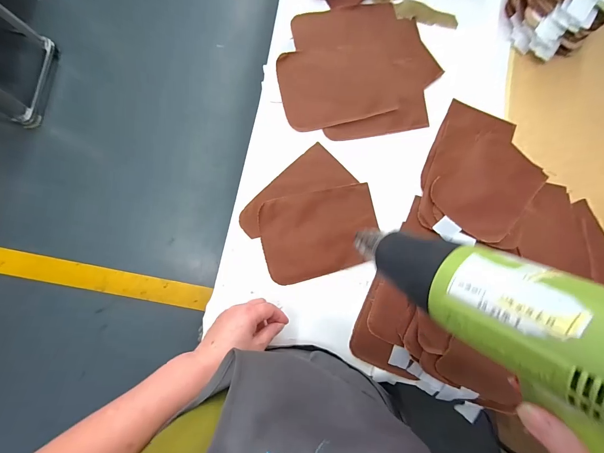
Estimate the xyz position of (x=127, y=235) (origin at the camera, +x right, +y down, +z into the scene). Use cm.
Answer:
(-97.1, 5.0, 168.5)

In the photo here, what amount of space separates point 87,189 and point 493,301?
1.741 metres

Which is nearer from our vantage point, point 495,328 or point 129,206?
point 495,328

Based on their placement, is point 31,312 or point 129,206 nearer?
point 31,312

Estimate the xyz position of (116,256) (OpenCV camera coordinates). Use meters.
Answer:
(-1.027, 0.164, 1.678)

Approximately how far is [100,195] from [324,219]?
148.7 centimetres

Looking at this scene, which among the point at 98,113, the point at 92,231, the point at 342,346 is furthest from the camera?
the point at 92,231

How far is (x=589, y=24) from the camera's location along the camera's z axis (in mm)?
457

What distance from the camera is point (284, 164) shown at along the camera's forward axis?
0.489 metres

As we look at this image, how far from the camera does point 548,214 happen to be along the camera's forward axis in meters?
0.494

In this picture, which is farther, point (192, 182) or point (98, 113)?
point (192, 182)

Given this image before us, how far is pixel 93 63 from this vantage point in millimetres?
1318

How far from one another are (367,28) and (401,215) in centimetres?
32.9

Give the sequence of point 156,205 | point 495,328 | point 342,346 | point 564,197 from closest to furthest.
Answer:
point 495,328
point 342,346
point 564,197
point 156,205

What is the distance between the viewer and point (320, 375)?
0.300m

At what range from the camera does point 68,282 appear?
1230 millimetres

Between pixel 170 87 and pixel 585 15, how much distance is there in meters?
1.588

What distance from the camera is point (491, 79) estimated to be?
54.5 cm

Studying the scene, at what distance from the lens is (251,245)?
0.469 m

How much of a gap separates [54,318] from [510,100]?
1660mm

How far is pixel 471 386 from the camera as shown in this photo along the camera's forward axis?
1.446 feet

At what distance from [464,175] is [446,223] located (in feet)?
0.311

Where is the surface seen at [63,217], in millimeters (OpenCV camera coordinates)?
(-1136, -42, 1443)
